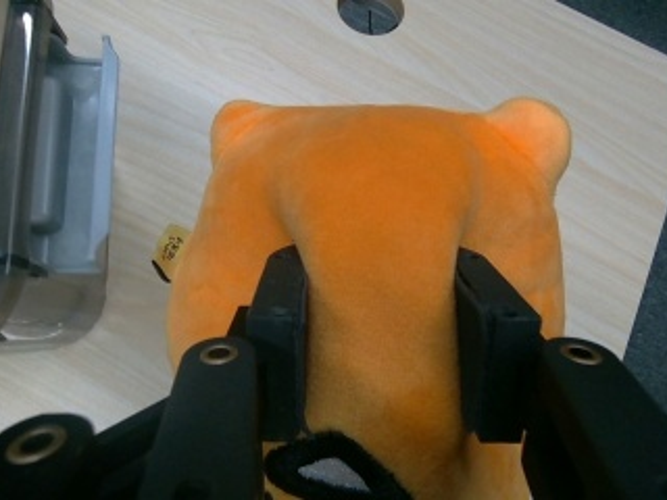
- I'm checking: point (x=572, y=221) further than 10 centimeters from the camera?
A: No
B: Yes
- B: Yes
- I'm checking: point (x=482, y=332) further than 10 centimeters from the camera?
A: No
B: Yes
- A: No
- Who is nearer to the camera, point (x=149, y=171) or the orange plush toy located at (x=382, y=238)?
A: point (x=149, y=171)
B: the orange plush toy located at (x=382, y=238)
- B: the orange plush toy located at (x=382, y=238)
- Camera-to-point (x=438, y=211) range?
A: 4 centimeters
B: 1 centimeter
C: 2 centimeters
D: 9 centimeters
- D: 9 centimeters
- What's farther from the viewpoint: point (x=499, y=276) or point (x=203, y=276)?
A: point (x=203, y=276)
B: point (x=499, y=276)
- A: point (x=203, y=276)
